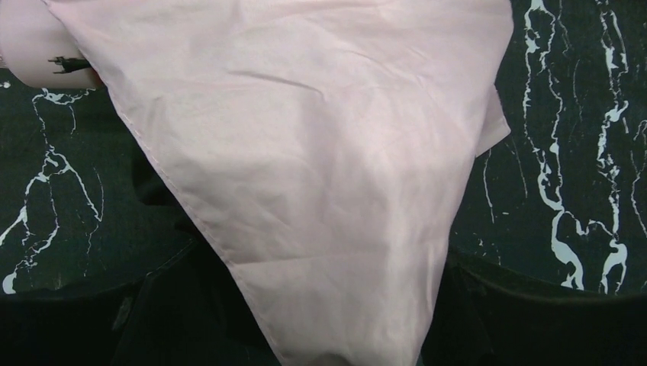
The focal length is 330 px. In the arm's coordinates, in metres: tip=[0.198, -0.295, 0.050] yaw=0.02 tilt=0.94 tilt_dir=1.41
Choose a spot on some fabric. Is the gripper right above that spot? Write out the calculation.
Fabric: at (302, 104)
Where the gripper would land: (312, 225)
Gap right in the image ~ -0.017 m
Gap up in the image ~ 0.036 m
Image right, in the arm's axes = (cos(yaw), sin(yaw)) = (cos(0.02), sin(0.02)) = (1.000, 0.020)
Image up, in the arm's axes = (-sin(yaw), cos(yaw)) = (-0.020, 1.000)
Move = gap right * image right + gap up * image up = -0.017 * (1.000, 0.020) + 0.036 * (-0.020, 1.000) = (-0.018, 0.036) m
Target = tip + move = (0.198, -0.295) + (-0.018, 0.036) = (0.180, -0.259) m
Distance to move = sqrt((-0.018)**2 + 0.036**2) = 0.040 m
Lined up (within 0.02 m)? 0.040 >= 0.02, so no
